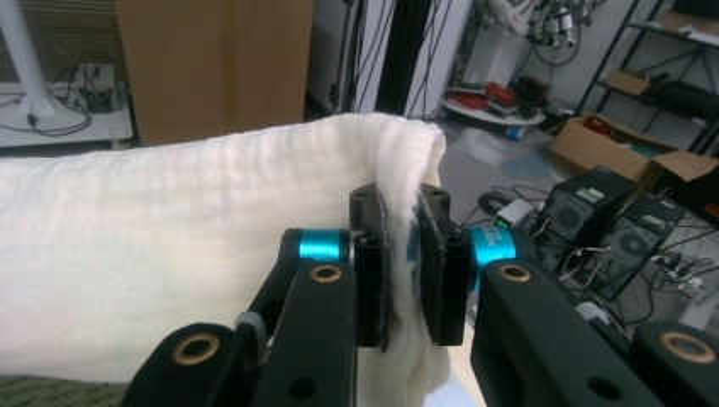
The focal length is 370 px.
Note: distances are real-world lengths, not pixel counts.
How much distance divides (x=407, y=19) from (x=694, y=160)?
1.98m

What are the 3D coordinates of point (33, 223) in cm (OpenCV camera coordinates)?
(-13.2, 0.8, 14.8)

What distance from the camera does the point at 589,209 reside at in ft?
4.27

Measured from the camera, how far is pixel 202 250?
0.514ft

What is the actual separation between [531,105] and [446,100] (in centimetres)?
69.4

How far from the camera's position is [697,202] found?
2.13 metres

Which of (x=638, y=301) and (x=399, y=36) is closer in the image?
(x=399, y=36)

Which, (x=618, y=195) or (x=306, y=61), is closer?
(x=618, y=195)

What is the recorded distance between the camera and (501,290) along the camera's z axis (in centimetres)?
6.4

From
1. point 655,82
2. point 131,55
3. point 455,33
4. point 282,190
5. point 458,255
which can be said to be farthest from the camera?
point 655,82

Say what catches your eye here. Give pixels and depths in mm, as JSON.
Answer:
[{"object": "folded towel", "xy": [170, 255], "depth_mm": 155}]

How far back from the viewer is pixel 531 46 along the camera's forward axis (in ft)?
9.54

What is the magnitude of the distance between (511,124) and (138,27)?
2261 millimetres

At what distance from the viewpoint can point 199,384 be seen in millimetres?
47

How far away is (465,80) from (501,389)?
3.07m

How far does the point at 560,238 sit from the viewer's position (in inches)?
55.70

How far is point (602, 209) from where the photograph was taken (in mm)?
1333

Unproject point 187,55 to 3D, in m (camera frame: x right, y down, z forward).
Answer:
(-0.685, -0.589, 1.462)
